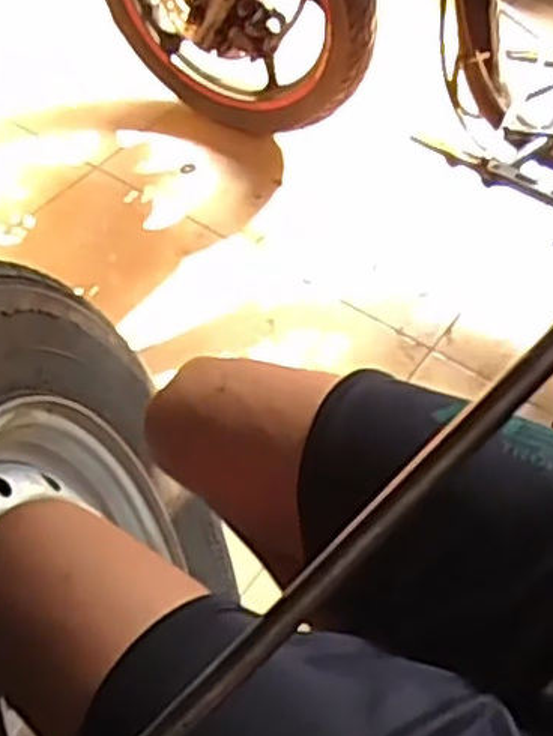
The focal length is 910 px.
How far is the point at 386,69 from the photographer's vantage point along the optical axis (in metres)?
1.303

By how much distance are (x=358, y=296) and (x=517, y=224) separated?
255 millimetres

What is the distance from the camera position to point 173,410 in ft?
1.935

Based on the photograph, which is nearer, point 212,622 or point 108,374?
point 212,622

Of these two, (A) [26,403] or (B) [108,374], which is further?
(B) [108,374]

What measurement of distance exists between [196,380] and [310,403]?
8.9 centimetres

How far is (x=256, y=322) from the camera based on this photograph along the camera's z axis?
1.191 m

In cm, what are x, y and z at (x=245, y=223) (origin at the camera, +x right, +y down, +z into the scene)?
(-4.5, -21.4, 132.6)

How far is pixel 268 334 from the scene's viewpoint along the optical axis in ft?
3.858

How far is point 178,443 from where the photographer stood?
0.586m

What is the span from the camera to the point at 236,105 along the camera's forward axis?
1396 millimetres

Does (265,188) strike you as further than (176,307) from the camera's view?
Yes

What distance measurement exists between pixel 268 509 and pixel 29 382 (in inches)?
8.06

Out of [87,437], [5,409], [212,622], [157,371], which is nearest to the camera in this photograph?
[212,622]

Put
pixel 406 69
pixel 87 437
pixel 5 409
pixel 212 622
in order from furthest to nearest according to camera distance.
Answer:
1. pixel 406 69
2. pixel 87 437
3. pixel 5 409
4. pixel 212 622

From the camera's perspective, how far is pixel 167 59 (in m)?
1.394

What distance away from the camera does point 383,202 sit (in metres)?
1.328

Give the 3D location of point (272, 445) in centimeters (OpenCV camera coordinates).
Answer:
(-0.2, 4.5, 55.6)

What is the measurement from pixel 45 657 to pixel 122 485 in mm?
309

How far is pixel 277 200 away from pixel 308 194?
4.9 cm

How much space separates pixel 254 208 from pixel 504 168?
43.8 centimetres

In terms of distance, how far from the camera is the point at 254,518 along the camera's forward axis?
0.586m

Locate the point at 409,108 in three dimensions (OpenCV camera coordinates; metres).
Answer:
(0.197, -0.383, 1.309)
